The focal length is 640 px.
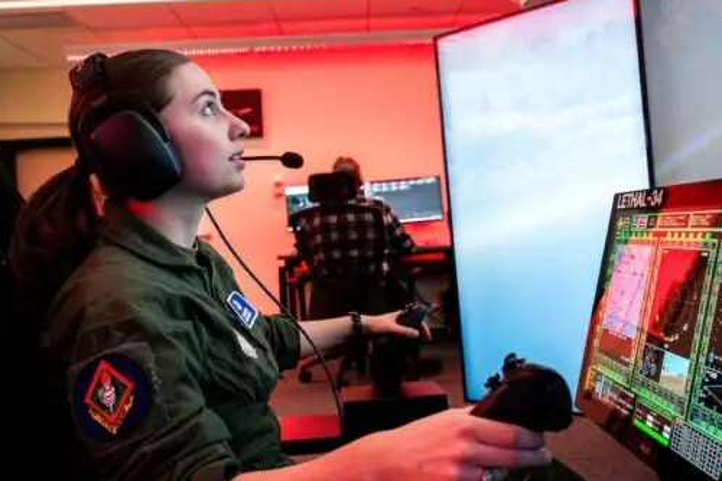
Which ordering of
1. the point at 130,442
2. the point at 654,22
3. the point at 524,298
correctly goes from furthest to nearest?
the point at 524,298 > the point at 654,22 > the point at 130,442

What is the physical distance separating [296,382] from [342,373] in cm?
34

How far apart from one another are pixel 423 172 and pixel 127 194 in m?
5.33

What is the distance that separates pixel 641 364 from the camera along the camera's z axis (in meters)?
0.88

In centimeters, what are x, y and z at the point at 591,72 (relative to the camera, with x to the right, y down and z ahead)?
(53, -38, 143)

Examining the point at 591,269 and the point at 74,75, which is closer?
the point at 74,75

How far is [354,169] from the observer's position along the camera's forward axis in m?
4.77

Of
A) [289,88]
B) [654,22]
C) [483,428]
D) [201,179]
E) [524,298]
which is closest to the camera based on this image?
[483,428]

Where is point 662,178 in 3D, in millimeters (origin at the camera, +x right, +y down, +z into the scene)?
(652, -135, 1359)

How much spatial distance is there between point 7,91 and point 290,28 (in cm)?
298

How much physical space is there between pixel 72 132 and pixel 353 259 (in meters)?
3.04

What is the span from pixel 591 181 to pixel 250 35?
4.81 metres

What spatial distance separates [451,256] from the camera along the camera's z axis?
174cm

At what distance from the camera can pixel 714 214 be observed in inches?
30.8

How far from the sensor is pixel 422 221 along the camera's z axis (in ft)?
19.6

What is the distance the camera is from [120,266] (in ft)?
2.89

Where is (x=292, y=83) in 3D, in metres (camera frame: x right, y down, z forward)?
(-0.65, -1.50, 6.11)

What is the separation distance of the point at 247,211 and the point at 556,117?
193 inches

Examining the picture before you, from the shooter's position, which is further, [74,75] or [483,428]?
[74,75]

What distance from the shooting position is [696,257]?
0.80m

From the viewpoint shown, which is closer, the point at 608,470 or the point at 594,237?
the point at 594,237

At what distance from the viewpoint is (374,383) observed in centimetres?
140

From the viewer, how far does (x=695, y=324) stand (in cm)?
78
